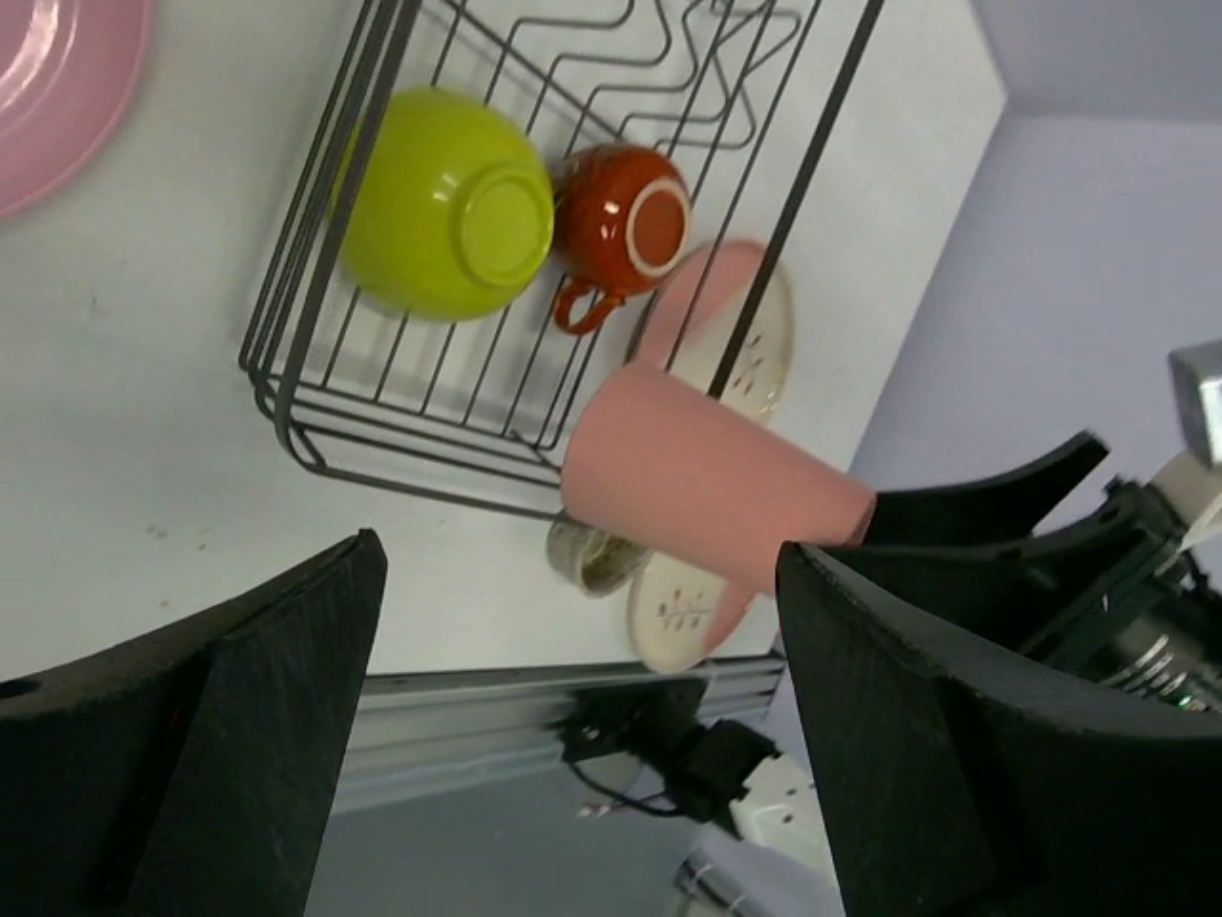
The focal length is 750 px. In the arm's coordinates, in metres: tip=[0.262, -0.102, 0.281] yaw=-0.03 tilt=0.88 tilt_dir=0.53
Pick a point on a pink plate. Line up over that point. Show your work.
Pink plate: at (69, 52)
Spot straight below the gripper: (150, 305)
Error right in the image: about -0.008 m
Error up in the image: about 0.096 m
Image right, in the arm's axes = (cos(yaw), sin(yaw)) = (cos(-0.03), sin(-0.03)) = (1.000, -0.030)
Image up, in the arm's axes = (-sin(yaw), cos(yaw)) = (0.030, 1.000)
Move = error right * image right + error up * image up = -0.008 * (1.000, -0.030) + 0.096 * (0.030, 1.000) = (-0.005, 0.096) m
Target = tip + move = (0.262, -0.102) + (-0.005, 0.096) = (0.257, -0.006) m
Length of the move = sqrt((-0.005)^2 + 0.096^2) = 0.096 m
Lined up to begin with (within 0.02 m)? 0.096 >= 0.02, so no
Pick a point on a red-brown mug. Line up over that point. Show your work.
Red-brown mug: at (621, 195)
Spot straight below the gripper: (150, 305)
Error right in the image: about 0.205 m
Error up in the image: about 0.035 m
Image right, in the arm's axes = (cos(yaw), sin(yaw)) = (cos(-0.03), sin(-0.03)) = (1.000, -0.030)
Image up, in the arm's axes = (-sin(yaw), cos(yaw)) = (0.030, 1.000)
Move = error right * image right + error up * image up = 0.205 * (1.000, -0.030) + 0.035 * (0.030, 1.000) = (0.206, 0.029) m
Target = tip + move = (0.262, -0.102) + (0.206, 0.029) = (0.468, -0.073) m
Length of the move = sqrt(0.206^2 + 0.029^2) = 0.208 m
Lined up to begin with (within 0.02 m)? 0.208 >= 0.02, so no
